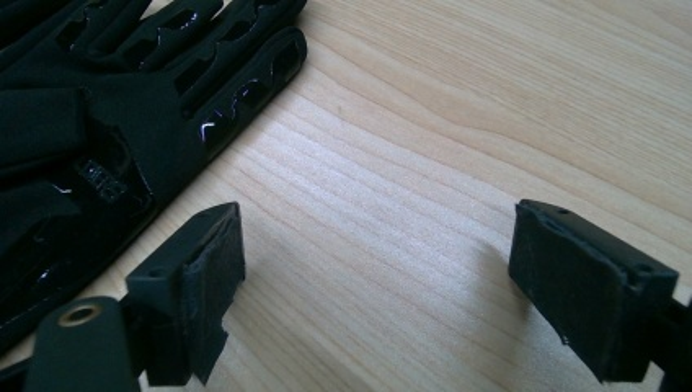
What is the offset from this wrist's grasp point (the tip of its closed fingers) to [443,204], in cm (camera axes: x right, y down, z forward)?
(2.3, -0.4, 0.3)

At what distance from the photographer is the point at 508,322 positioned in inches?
3.86

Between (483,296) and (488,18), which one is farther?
(488,18)

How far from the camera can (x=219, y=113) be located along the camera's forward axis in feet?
0.410

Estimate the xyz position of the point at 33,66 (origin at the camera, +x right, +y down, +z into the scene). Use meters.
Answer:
(-0.114, -0.047, 0.129)

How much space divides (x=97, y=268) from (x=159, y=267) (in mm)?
59

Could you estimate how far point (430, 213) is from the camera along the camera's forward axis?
0.114m

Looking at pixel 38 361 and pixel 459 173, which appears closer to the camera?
pixel 38 361

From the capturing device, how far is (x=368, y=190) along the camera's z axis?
0.387ft

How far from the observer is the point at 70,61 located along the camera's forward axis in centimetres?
13.1

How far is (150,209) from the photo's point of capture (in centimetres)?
11.1

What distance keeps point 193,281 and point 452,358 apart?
0.228 ft

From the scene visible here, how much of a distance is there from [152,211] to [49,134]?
4.2 cm

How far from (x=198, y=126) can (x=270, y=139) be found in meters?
0.025

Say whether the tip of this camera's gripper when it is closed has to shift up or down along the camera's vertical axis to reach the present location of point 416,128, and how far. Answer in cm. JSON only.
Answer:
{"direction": "up", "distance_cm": 3.1}

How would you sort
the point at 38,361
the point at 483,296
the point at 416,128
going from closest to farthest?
the point at 38,361 → the point at 483,296 → the point at 416,128

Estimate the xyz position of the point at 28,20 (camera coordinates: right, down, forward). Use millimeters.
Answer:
(-131, -73, 146)

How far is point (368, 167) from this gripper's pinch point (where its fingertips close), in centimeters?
1.9

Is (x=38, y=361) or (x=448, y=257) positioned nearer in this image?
(x=38, y=361)

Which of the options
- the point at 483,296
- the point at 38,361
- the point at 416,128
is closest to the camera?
the point at 38,361

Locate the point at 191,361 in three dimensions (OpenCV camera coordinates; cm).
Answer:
(-2.7, 2.9, 6.3)

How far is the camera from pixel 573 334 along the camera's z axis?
0.069 metres

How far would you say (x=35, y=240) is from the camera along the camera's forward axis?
0.333ft

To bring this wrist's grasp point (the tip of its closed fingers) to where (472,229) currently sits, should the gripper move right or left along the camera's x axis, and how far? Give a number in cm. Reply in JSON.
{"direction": "right", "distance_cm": 3.1}

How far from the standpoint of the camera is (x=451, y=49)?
0.152 metres

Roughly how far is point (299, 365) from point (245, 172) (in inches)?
2.50
